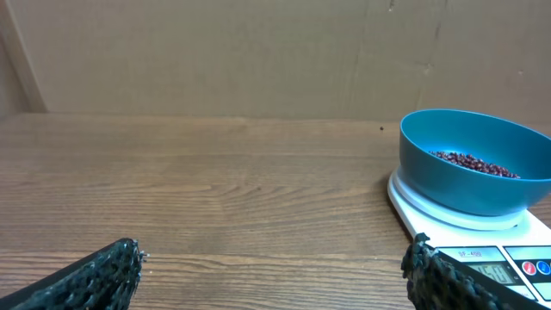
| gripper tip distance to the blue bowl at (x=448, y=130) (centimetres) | 39.6 |
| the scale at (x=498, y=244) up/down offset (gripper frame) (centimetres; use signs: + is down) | 13.8 |
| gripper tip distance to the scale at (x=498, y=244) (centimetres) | 30.9 |
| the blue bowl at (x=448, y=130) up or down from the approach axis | down |
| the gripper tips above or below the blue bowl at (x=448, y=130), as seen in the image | below |
